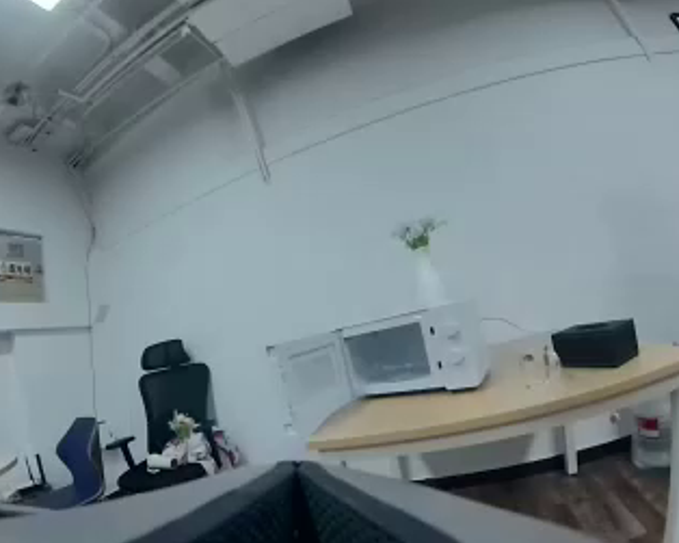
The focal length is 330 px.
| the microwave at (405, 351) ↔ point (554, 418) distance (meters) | 0.69 |
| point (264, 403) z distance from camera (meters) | 1.85 |
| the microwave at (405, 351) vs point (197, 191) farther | point (197, 191) |
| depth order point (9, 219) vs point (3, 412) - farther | point (9, 219) |
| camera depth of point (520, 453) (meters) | 1.52 |
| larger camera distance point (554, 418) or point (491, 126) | point (491, 126) |
